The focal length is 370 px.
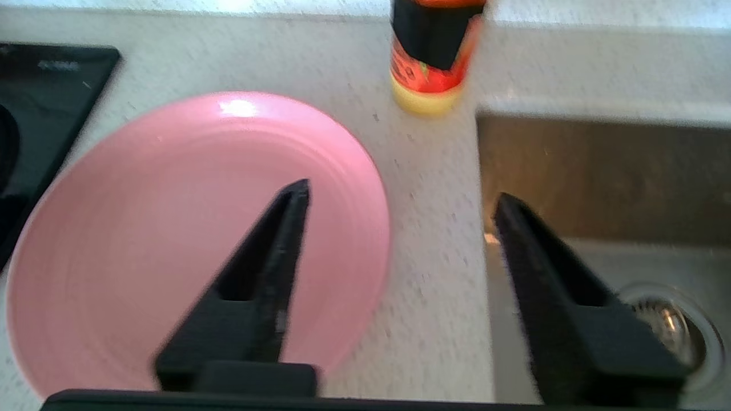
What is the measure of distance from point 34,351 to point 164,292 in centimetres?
5.8

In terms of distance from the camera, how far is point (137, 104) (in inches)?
11.05

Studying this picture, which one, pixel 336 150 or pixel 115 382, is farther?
pixel 336 150

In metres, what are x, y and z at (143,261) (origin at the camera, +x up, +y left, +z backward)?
(-0.028, 0.122, -0.202)

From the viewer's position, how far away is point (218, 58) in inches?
12.12

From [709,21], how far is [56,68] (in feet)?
1.75

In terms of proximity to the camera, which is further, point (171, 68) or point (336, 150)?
point (171, 68)

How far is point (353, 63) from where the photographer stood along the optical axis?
0.997ft

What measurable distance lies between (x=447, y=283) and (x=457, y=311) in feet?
0.05

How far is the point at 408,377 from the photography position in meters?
0.17

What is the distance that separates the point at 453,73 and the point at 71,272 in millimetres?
251

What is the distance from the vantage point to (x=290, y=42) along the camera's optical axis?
0.32 metres

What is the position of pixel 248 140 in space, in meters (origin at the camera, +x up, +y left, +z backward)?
(0.046, 0.078, -0.243)

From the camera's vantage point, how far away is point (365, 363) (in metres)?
0.18

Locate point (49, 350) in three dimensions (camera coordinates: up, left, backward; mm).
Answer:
(-66, 149, -173)

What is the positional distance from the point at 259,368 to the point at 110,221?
0.635 feet

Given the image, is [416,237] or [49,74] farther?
[49,74]

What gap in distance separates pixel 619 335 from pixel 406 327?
0.12 m

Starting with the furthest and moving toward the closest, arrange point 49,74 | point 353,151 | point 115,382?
point 49,74 → point 353,151 → point 115,382

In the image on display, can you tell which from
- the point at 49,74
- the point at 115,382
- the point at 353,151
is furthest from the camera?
the point at 49,74

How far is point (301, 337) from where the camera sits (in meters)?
0.18

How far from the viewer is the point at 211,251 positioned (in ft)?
0.68

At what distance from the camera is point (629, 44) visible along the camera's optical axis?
309 millimetres
